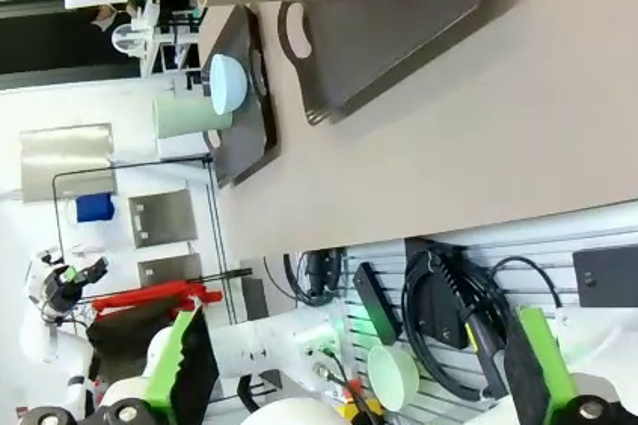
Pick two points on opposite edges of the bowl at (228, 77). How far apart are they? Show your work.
Actual span ≈ 9.9 cm
Opposite edges: (229, 58), (229, 112)
Apparent span = 112 - 58 = 54 px
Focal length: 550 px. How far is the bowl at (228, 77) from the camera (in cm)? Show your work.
Distance = focal length * actual span / apparent span = 550 * 9.9 / 54 = 100.8 cm
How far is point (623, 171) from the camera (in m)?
0.333
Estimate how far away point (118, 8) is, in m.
3.815
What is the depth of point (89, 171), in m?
4.314
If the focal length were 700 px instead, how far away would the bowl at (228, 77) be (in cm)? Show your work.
Distance = focal length * actual span / apparent span = 700 * 9.9 / 54 = 128.3 cm
